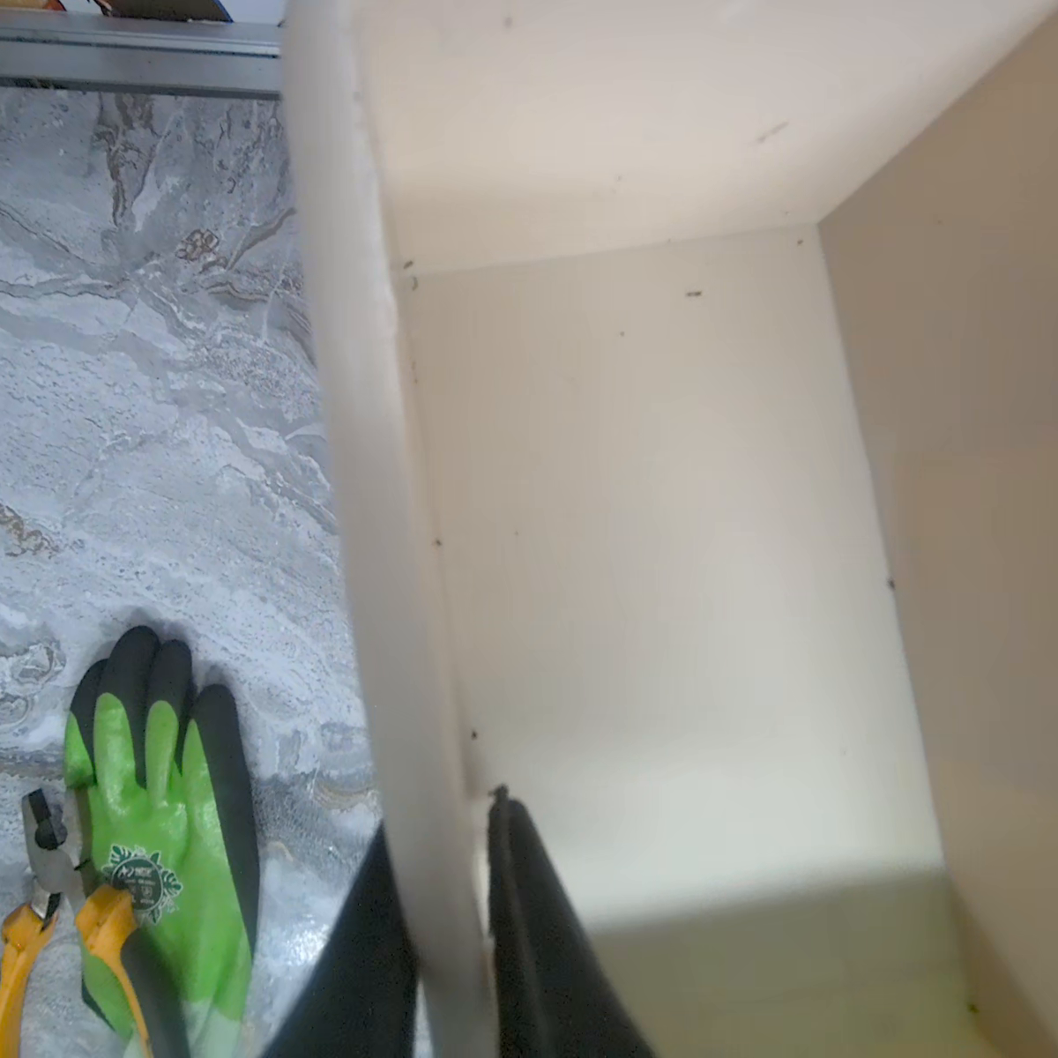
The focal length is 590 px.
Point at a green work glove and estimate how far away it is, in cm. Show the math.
Location: (158, 769)
Edges: (91, 859), (255, 827)
Size in the image = √((255 − 91)² + (859 − 827)²) = 167 px
Real size ≈ 8.4 cm
Distance = focal length × real size ÷ size in the image = 590 × 8.4 ÷ 167 = 29.7 cm
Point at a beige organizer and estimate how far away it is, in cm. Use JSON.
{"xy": [816, 482], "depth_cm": 15.7}
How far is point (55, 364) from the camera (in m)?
0.33
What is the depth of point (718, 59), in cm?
9.4
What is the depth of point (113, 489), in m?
0.33
